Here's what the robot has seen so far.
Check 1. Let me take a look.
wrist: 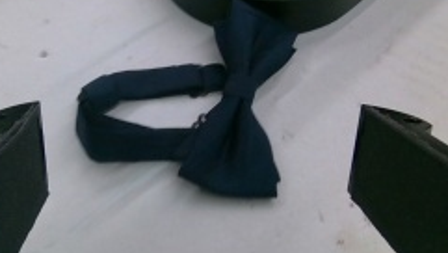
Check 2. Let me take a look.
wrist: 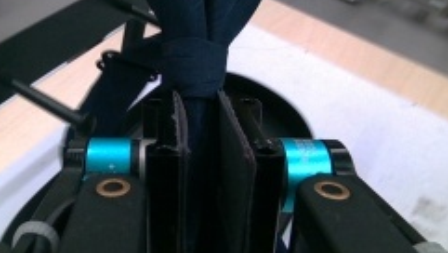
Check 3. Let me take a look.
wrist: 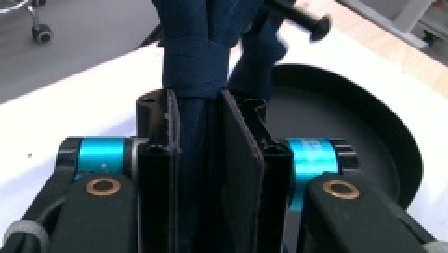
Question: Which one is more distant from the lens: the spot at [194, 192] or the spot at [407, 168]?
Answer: spot at [407, 168]

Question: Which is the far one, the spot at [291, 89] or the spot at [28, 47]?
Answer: spot at [28, 47]

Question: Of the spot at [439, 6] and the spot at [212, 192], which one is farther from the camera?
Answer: spot at [439, 6]

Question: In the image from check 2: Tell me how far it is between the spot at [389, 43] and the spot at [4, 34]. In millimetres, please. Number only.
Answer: 1497

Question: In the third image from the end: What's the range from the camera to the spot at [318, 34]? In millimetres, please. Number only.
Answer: 274

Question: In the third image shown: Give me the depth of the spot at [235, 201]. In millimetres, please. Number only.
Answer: 84

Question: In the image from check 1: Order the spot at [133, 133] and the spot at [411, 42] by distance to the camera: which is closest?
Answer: spot at [133, 133]

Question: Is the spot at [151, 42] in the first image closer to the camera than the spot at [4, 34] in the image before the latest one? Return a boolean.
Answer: true

